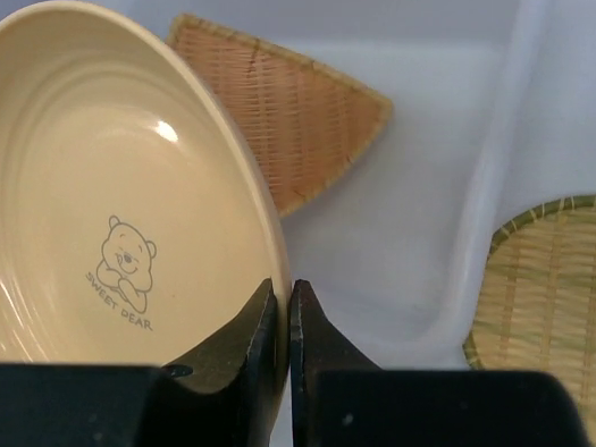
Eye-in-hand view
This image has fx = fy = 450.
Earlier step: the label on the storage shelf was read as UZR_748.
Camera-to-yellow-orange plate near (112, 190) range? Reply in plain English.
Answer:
Close to 18.9 cm.
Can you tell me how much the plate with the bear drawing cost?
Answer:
I can't tell its price from a photo
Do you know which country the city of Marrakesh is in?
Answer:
Morocco
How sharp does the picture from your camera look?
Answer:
Somewhat soft and grainy
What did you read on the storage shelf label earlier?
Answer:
UZR_748
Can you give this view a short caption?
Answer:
Gripper holding a bear-print plate
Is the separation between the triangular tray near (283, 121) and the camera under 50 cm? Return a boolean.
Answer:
true
